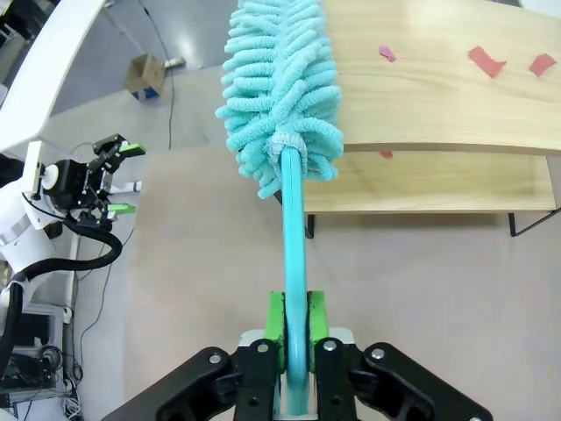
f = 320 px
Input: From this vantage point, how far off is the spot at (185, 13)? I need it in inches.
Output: I'd say 87.2 inches.
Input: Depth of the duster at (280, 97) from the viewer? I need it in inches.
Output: Close to 5.8 inches.
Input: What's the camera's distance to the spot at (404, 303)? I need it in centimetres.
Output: The depth is 50.6 centimetres.
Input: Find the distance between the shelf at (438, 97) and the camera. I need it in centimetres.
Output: Somewhere near 23.2 centimetres.
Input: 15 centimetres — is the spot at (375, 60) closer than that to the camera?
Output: No
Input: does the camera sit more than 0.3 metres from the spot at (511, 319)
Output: Yes
